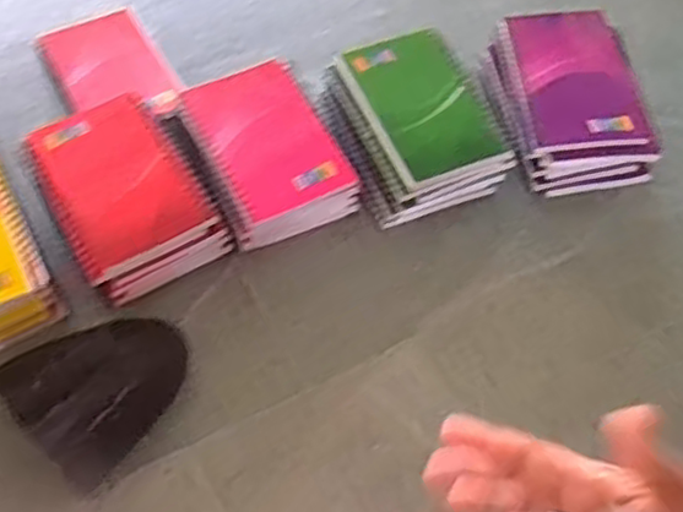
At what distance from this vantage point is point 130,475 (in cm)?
47.4

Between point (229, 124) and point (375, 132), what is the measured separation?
10.5 cm

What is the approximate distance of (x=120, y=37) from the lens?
0.669 meters

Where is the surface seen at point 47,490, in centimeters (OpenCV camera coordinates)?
(-17.9, 14.3, 47.5)

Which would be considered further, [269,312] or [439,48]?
[439,48]

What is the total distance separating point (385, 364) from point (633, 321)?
0.171 metres

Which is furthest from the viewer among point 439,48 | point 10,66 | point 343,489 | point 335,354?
point 10,66

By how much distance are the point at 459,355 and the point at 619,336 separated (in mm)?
108

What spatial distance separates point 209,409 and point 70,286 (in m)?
0.136

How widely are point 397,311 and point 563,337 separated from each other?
11.1cm

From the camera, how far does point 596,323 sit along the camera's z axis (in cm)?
52.7

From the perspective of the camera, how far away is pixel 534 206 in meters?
0.582

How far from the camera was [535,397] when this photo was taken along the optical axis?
50.8 centimetres

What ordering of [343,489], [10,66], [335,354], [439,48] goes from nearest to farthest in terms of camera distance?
[343,489] → [335,354] → [439,48] → [10,66]

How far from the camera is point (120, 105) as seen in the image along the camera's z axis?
58.9 cm

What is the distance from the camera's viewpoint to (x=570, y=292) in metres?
0.536

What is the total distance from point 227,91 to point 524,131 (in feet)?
0.723

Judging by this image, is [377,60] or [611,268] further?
[377,60]

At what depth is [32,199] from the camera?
54.8cm

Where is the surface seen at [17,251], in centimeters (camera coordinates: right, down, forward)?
(-20.5, -0.2, 50.6)

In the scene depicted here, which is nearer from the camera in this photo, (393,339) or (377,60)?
(393,339)

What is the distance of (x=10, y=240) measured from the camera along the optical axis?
50.8 centimetres

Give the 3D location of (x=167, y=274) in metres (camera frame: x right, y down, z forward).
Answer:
(-0.118, 0.013, 0.537)
